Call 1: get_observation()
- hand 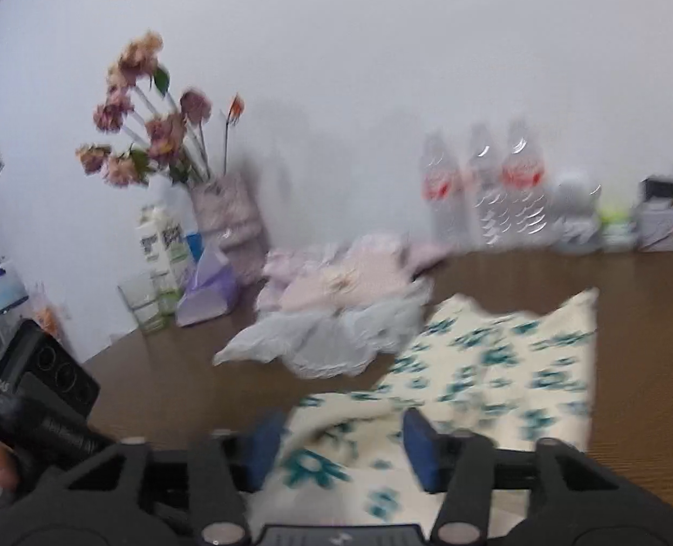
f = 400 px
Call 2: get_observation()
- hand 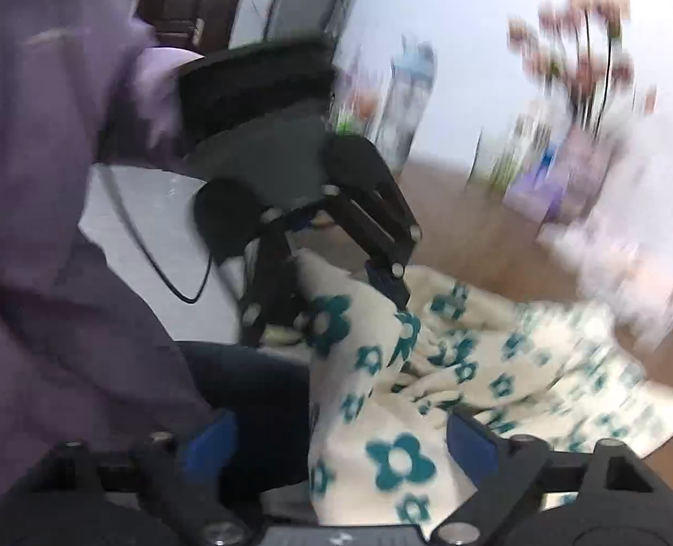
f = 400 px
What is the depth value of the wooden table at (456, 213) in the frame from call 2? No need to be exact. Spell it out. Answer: Five hundred ninety-four millimetres.
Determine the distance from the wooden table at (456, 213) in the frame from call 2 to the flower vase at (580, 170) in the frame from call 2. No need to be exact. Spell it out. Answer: Four hundred sixty-eight millimetres.
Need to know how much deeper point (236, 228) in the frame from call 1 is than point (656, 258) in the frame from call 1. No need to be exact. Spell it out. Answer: Three hundred fifty-eight millimetres.
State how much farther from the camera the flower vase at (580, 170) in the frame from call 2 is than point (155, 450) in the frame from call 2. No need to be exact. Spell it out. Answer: Seven hundred twenty-two millimetres.
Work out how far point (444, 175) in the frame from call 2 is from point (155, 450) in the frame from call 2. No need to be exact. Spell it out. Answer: Eight hundred ten millimetres.
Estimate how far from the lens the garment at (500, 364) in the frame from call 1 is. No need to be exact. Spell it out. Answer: Two hundred ninety-four millimetres.
